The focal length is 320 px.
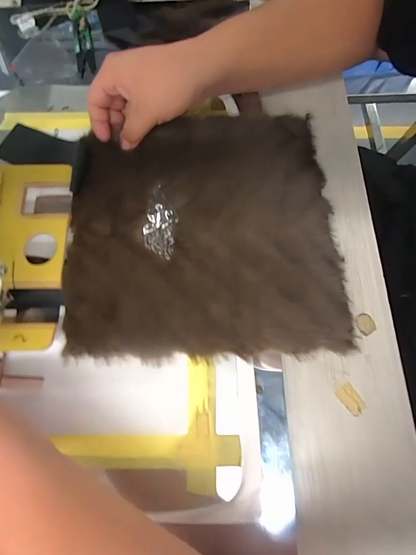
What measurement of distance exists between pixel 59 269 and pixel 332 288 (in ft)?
0.849

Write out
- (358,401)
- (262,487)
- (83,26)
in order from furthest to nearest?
(83,26), (358,401), (262,487)

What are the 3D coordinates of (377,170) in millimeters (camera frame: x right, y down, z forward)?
(265, -174, 493)

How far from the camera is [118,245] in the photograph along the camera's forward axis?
0.307m

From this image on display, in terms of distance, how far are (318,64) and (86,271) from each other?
0.328 m

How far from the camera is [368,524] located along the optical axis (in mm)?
308

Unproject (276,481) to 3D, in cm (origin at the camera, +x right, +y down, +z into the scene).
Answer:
(5.4, 15.8, 28.9)

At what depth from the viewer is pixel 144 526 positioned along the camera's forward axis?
0.770 ft

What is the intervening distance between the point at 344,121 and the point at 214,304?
26.8 cm

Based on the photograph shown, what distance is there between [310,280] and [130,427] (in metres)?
0.206

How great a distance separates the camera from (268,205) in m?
0.322

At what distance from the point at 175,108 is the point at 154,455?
310 millimetres

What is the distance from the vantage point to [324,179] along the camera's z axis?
0.356 metres

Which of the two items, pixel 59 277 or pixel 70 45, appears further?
pixel 70 45

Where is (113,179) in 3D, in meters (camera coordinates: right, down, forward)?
(-0.098, -0.105, 0.315)

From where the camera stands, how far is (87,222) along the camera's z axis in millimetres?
310

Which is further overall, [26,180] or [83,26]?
[83,26]

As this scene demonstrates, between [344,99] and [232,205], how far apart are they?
207 millimetres

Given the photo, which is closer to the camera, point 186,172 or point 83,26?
point 186,172

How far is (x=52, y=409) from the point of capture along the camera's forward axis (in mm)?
298

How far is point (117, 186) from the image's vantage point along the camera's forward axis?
12.45 inches

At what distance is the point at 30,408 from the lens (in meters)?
0.298

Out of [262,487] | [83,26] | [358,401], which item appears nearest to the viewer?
[262,487]
